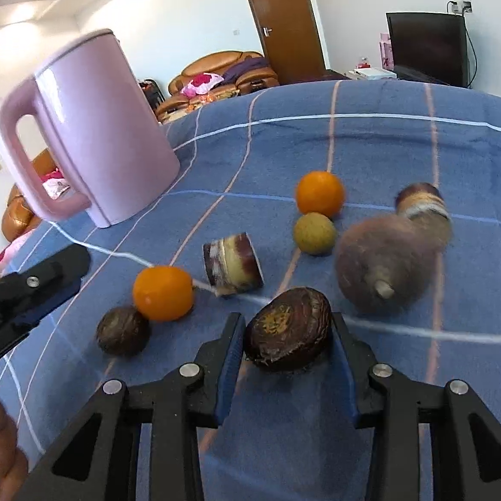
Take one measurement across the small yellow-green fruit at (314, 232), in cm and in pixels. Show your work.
Actual size ≈ 2.5 cm
Opposite edges: (308, 253), (321, 214)
Apparent size = √((321 − 308)² + (253 − 214)²) = 41 px
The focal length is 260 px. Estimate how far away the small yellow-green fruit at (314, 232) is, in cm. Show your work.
Depth = focal length × actual size / apparent size = 260 × 2.5 / 41 = 15.9 cm
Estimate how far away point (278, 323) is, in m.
0.106
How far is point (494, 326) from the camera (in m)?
0.103
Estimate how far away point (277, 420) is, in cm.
10.4
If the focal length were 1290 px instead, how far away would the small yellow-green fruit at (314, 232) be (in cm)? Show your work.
Depth = focal length × actual size / apparent size = 1290 × 2.5 / 41 = 78.7 cm
